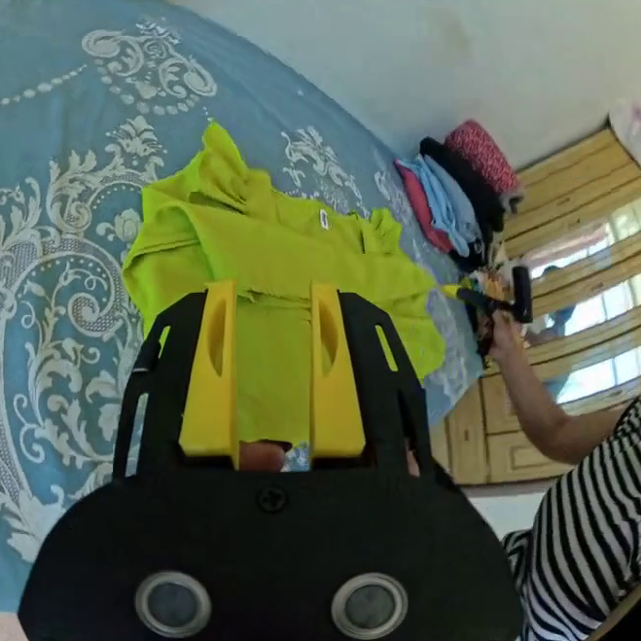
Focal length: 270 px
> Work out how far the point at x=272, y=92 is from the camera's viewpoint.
45.6 centimeters
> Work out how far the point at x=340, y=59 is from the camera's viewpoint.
57.5 centimeters
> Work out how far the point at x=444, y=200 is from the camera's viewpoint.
86.1 centimeters
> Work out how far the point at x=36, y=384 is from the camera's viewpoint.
12.3 centimeters
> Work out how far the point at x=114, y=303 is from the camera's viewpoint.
18.7 centimeters
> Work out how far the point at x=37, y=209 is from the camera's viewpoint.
13.7 centimeters
